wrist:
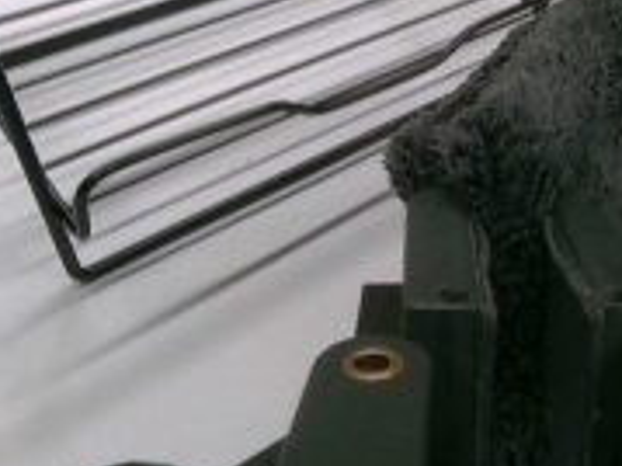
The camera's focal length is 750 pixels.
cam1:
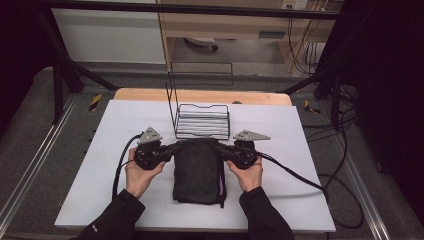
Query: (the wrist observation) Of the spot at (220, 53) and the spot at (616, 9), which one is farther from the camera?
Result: The spot at (220, 53)
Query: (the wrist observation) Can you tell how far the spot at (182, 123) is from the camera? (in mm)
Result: 282 mm
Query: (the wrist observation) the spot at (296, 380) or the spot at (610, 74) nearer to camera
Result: The spot at (610, 74)
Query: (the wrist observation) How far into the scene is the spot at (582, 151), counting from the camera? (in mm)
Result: 111 mm
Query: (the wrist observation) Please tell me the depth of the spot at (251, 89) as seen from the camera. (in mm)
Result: 296 mm
